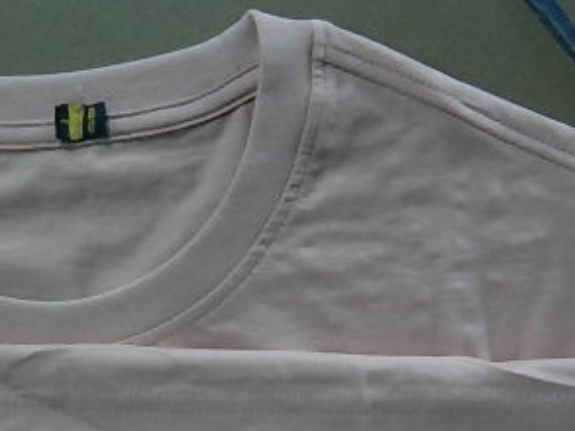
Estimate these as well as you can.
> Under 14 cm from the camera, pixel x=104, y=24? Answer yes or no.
no
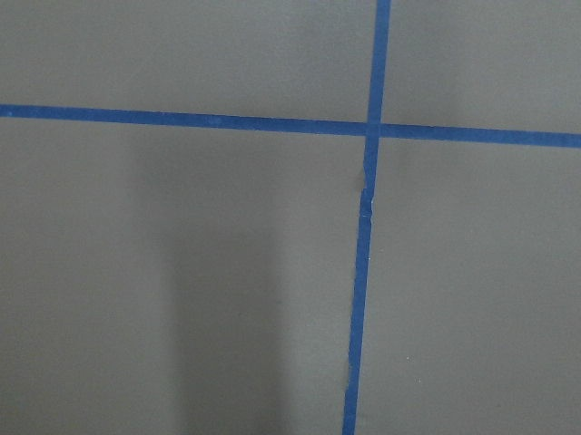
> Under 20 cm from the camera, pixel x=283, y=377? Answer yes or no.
no
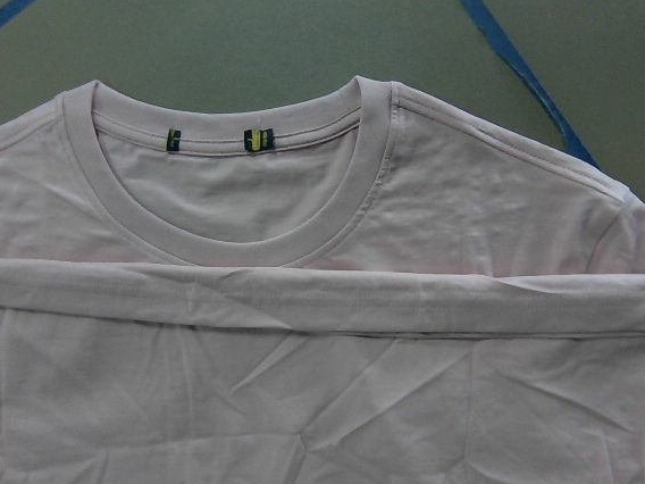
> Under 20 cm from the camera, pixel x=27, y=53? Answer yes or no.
no
